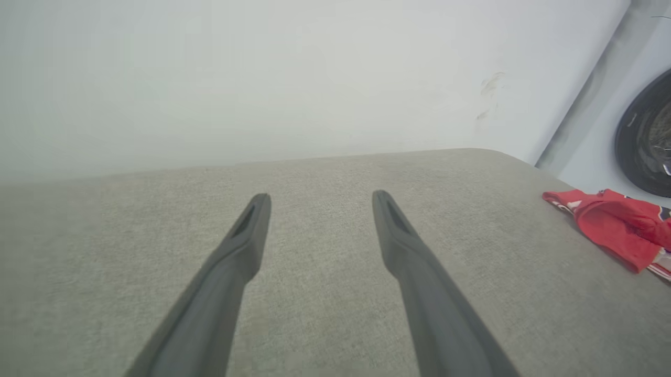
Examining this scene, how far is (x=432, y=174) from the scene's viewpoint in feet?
1.296

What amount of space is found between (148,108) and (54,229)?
26.8cm

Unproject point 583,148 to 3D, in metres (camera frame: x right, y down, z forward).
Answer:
(0.868, -0.104, 0.863)

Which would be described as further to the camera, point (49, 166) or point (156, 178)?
point (49, 166)

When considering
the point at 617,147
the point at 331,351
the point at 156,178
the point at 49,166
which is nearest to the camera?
the point at 331,351

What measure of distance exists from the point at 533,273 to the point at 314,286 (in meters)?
0.215

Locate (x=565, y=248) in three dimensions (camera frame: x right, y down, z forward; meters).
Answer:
(0.267, 0.081, 0.286)

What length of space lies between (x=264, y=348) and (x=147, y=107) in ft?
1.418

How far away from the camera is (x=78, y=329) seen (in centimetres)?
14.6

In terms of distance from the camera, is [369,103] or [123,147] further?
[369,103]

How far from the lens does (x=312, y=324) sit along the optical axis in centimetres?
17.3

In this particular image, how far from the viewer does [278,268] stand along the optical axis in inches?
8.11

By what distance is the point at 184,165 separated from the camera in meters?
0.483

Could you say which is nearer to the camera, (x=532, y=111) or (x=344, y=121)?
(x=344, y=121)

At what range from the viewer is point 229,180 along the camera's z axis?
31.6 cm

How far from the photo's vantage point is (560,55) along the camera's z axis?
748 mm

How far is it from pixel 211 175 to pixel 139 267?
15.2cm

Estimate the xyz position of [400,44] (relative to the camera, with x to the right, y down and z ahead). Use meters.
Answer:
(0.140, -0.283, 0.540)

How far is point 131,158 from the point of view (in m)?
0.443

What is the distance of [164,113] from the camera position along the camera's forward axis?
1.409ft

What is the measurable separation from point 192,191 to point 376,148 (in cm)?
46.4

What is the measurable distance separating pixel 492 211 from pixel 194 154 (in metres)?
0.498

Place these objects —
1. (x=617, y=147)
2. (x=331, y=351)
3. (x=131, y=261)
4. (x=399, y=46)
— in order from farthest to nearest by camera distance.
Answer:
(x=617, y=147)
(x=399, y=46)
(x=131, y=261)
(x=331, y=351)
